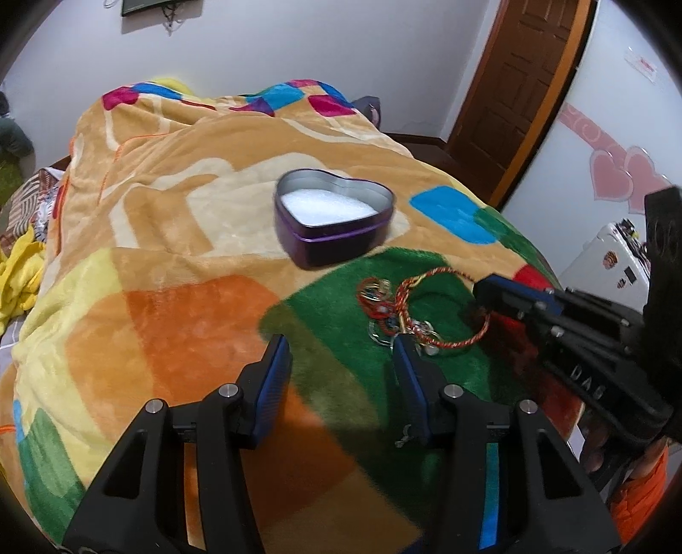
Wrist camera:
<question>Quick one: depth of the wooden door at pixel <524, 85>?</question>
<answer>That's 107.1 centimeters.</answer>
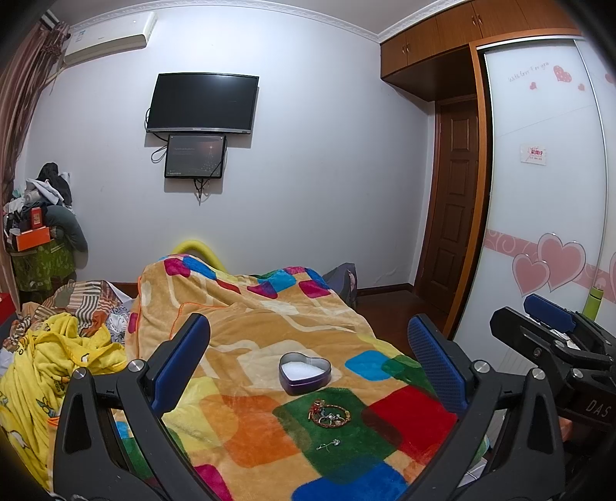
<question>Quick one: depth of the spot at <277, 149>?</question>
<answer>That's 155.7 centimeters.</answer>
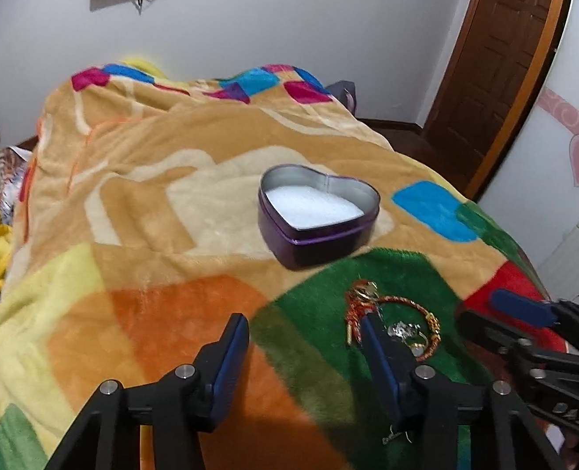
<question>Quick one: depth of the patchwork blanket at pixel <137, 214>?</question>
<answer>That's 20.6 centimeters.</answer>
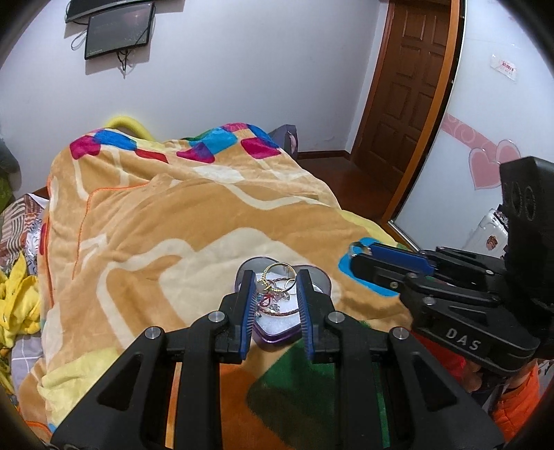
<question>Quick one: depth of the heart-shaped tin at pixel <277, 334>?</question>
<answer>That's 16.2 centimeters.</answer>
